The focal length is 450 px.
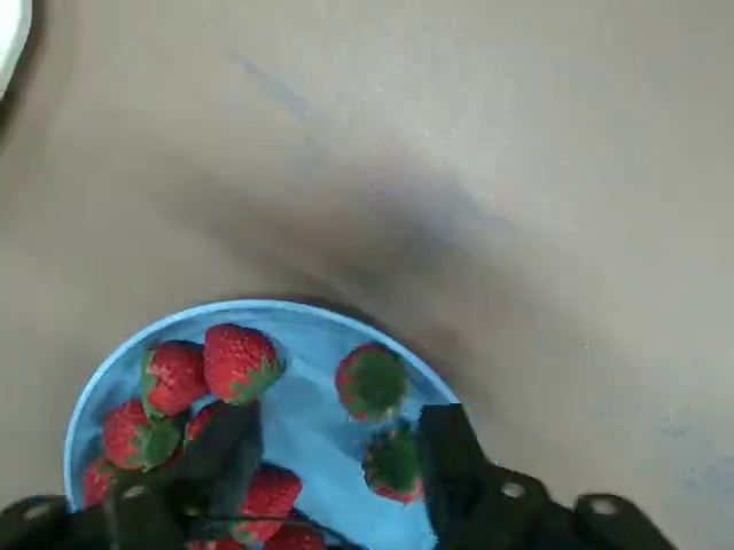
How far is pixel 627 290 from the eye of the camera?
196 millimetres

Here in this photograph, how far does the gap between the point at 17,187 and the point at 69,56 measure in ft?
0.21

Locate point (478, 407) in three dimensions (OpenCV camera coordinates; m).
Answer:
(0.052, 0.062, 0.214)

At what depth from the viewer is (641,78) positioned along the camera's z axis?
0.17m

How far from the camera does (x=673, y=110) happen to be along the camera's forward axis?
17.7cm

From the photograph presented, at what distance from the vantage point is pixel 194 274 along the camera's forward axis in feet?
0.67

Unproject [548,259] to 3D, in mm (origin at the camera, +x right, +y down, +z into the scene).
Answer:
(78, -9, 195)

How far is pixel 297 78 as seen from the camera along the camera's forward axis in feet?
0.60

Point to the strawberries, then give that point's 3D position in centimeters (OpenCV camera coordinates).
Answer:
[239,362], at (-5.5, 3.4, 18.4)

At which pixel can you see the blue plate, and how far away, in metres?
(315, 430), 0.216 metres

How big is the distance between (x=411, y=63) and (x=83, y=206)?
0.520ft

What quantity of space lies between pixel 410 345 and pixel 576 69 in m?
0.14

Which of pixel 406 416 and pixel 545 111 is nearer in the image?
pixel 545 111

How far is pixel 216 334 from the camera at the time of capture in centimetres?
19.2

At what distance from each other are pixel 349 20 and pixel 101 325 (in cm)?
18.0

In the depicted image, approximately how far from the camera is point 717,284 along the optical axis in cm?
19.3

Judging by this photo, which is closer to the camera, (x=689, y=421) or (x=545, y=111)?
(x=545, y=111)

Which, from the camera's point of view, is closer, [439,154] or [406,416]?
[439,154]

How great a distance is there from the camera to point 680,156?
0.18 meters
